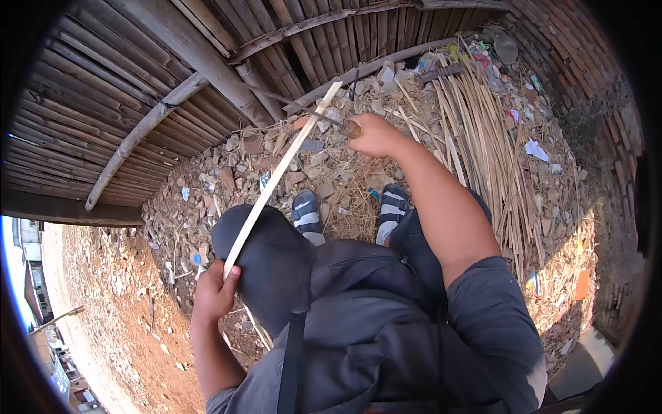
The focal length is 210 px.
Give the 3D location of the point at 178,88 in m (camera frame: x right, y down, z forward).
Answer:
(-0.439, -0.336, 0.435)

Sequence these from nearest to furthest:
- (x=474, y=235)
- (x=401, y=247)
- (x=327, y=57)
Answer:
(x=474, y=235)
(x=401, y=247)
(x=327, y=57)

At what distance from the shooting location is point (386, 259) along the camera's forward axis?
0.35 metres

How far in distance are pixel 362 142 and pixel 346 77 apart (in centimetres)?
52.5

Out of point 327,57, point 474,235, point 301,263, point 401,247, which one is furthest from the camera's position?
point 327,57

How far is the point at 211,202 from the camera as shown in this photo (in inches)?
31.67

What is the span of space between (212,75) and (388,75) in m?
0.67

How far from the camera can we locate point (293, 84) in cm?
68.8

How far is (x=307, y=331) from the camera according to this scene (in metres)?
0.29

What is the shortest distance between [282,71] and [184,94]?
0.33 metres

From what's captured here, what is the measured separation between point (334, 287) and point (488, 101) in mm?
945

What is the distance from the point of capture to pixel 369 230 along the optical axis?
28.47 inches

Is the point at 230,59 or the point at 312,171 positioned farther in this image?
the point at 312,171

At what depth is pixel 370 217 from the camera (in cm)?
71.2

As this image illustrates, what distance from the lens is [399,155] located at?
33.8 centimetres

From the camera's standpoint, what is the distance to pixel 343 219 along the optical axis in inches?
28.42

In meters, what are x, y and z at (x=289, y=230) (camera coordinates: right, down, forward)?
(-0.079, 0.055, 0.427)

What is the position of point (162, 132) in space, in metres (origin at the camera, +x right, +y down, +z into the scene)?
(-0.631, -0.273, 0.592)

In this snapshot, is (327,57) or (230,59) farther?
(327,57)

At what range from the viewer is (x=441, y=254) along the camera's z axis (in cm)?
29.7

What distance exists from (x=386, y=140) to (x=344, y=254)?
216mm

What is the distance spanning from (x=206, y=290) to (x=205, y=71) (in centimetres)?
53.9
